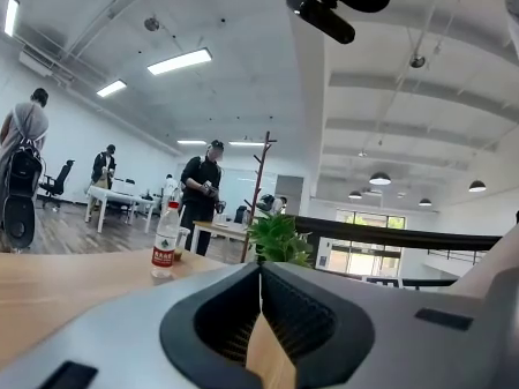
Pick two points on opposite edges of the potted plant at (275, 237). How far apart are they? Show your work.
Real size ≈ 18.6 cm
Opposite edges: (249, 234), (307, 242)
Size in the image = √((307 - 249)² + (242 - 234)²) = 59 px
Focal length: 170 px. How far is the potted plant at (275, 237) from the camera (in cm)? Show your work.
Distance = focal length × real size / size in the image = 170 × 18.6 / 59 = 53.6 cm
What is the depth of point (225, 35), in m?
2.47
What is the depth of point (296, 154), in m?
5.93
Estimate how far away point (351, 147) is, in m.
5.45
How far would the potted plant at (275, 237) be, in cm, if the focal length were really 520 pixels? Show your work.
Distance = focal length × real size / size in the image = 520 × 18.6 / 59 = 163.9 cm
